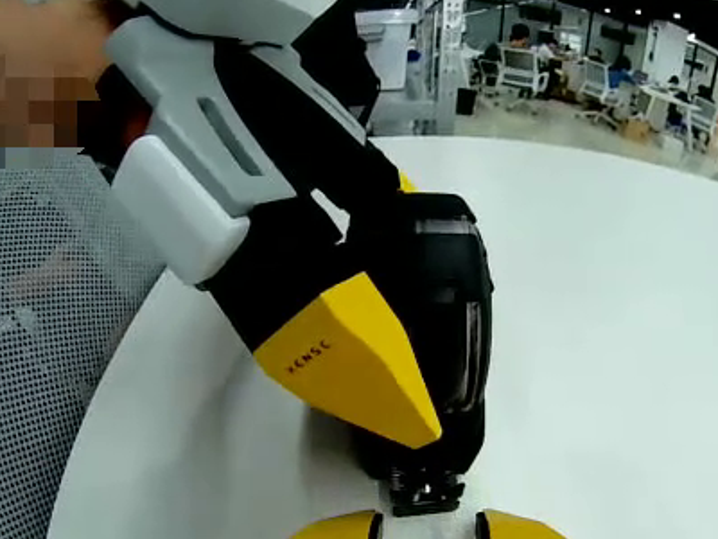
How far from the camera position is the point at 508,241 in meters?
0.260

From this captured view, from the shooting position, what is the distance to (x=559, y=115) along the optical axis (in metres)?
3.657

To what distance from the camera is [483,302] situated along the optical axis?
0.322 feet

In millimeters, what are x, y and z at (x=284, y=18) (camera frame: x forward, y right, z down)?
(104, -28, -82)

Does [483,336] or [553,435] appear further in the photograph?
[553,435]

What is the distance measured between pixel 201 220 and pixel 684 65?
6.063 meters

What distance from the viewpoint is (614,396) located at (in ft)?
0.480

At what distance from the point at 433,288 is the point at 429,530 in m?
0.090

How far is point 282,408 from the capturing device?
16.3 cm

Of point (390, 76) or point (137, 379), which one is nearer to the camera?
point (137, 379)

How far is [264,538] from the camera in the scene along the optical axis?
114 mm

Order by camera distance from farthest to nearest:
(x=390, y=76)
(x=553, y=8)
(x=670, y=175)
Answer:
1. (x=553, y=8)
2. (x=390, y=76)
3. (x=670, y=175)

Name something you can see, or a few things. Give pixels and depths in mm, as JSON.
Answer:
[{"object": "tape measure", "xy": [428, 338], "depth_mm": 99}]

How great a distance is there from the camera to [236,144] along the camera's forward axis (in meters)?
0.085

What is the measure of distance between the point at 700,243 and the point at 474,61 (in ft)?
13.533

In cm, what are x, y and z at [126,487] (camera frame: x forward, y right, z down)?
(13.0, -11.3, 9.1)

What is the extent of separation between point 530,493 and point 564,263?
0.560 feet

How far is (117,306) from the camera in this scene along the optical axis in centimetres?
23.7
